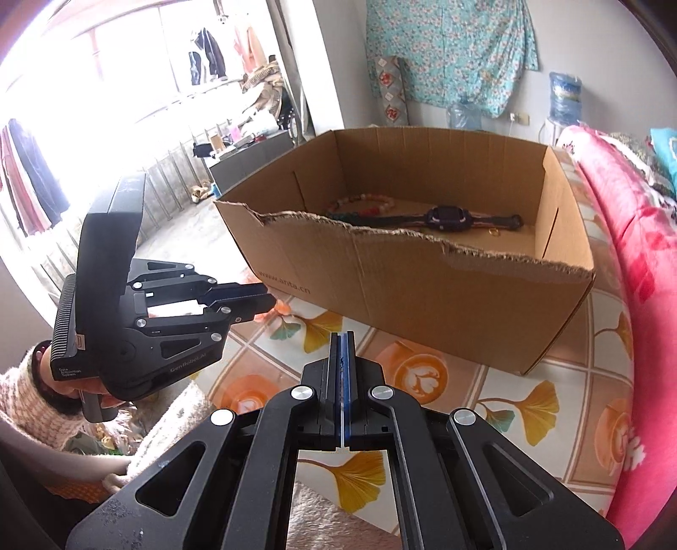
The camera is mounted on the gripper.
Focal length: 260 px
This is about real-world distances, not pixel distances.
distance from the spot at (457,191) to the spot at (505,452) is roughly 0.326 meters
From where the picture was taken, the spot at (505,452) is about 0.048 meters away.
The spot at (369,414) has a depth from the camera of 0.075 meters.
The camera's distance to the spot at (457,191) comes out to 0.311 meters.
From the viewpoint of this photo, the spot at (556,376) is 0.146 meters away.
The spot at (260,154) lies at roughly 1.425 meters from the camera.
